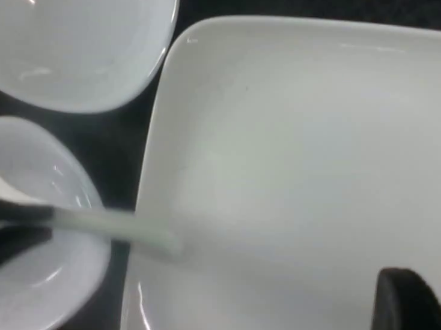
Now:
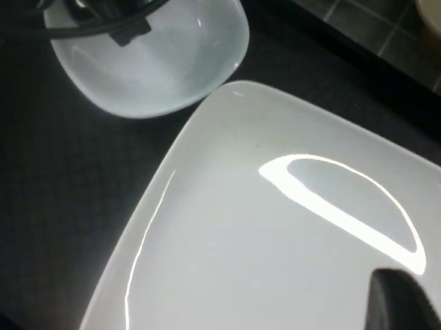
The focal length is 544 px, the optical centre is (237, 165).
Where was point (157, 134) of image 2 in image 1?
[138, 110]
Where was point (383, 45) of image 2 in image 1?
out of view
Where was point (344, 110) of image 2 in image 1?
[342, 8]
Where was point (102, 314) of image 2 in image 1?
[139, 320]
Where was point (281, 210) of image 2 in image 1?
[299, 154]
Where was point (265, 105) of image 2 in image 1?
[243, 38]
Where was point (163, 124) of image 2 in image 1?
[139, 98]
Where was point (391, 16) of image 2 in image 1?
out of view
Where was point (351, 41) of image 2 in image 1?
out of view
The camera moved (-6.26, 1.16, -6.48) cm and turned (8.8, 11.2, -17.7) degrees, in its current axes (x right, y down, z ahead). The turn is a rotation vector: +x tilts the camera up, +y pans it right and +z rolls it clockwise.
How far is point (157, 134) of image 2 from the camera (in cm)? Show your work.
Match in image 1: (138, 110)
Lens distortion: small
Corrected for the turn = (138, 110) rotated by (-8.8, -11.2, 17.7) degrees = (35, 146)
Shift in x = 35 - 157 = -122 px
Pixels from centre = 35 - 237 = -202 px
Depth = (focal length × move right - pixels from centre × move ahead) / shift = (544 × (-6.26) - (-202) × (-6.48)) / (-122) = (-3405.44 - 1308.96) / (-122) = -4714.4 / (-122) = 38.6 cm
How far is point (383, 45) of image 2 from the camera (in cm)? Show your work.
Match in image 1: out of view, so can't triangulate
Depth ≈ 41.1 cm
